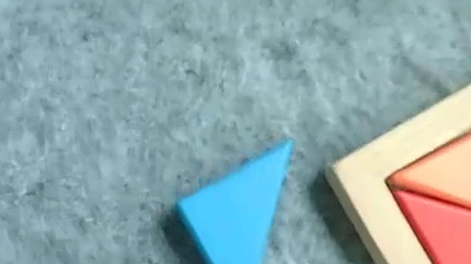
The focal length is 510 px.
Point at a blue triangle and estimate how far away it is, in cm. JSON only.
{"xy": [226, 216], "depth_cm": 12.8}
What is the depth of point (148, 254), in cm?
13.5
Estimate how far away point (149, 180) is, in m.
0.136
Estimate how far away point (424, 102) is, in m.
0.140
